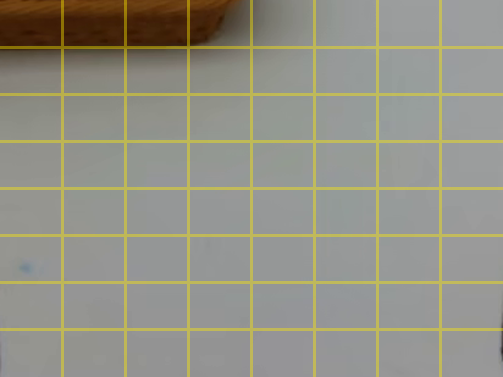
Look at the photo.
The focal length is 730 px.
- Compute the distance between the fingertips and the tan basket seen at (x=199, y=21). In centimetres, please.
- 40.7cm
